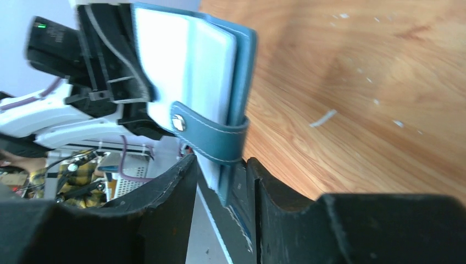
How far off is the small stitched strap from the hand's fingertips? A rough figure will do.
0.02 m

